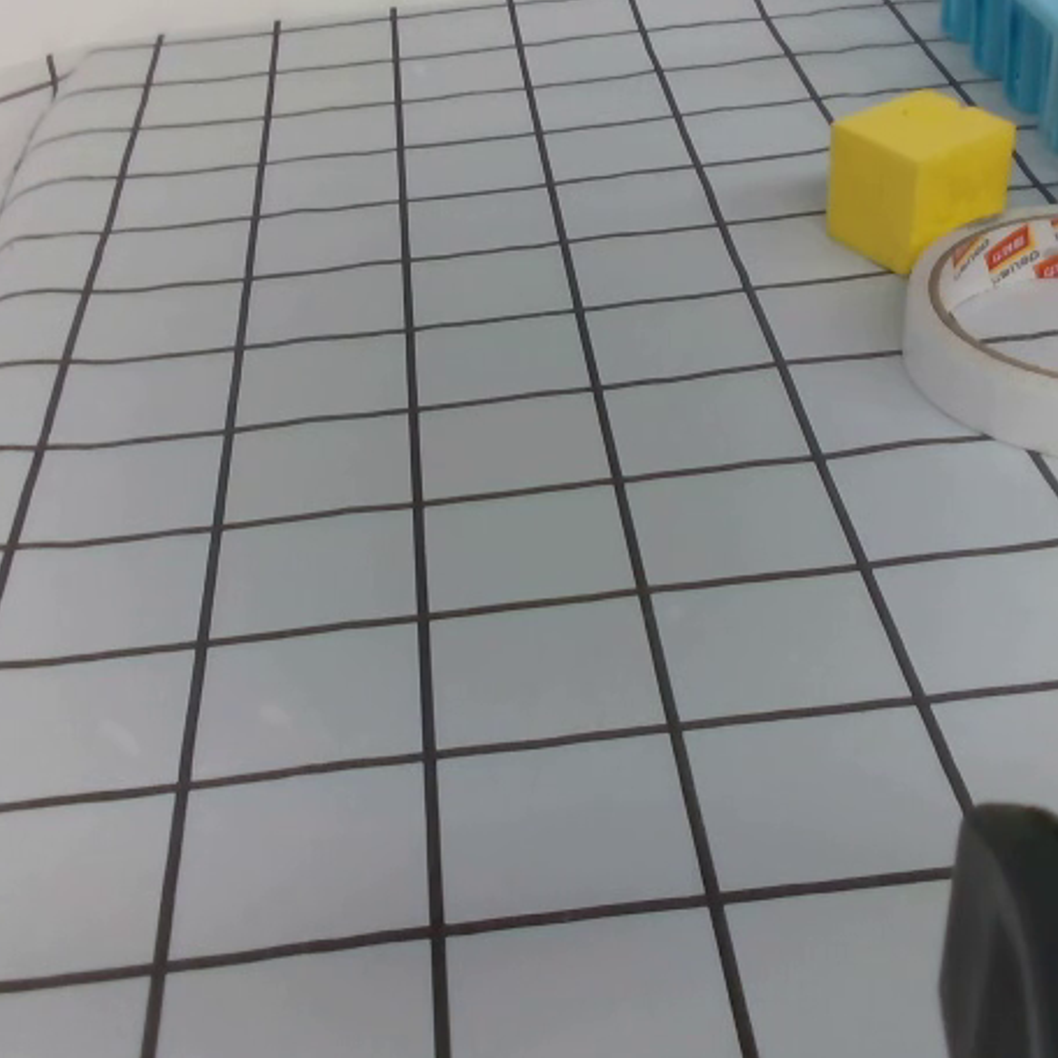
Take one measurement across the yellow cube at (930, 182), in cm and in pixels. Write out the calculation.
Physical size ≈ 5.0 cm
Opposite edges: (830, 175), (1008, 188)
Size in pixels = sqrt((1008 - 830)^2 + (188 - 175)^2) = 178 px
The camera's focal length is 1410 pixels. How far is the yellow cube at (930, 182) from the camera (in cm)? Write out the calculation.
Depth = focal length * physical size / size in pixels = 1410 * 5.0 / 178 = 39.6 cm
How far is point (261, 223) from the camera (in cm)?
47.5
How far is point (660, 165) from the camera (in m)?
0.48
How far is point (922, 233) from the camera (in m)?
0.40
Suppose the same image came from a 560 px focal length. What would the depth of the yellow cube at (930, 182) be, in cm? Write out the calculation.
Depth = focal length * physical size / size in pixels = 560 * 5.0 / 178 = 15.7 cm
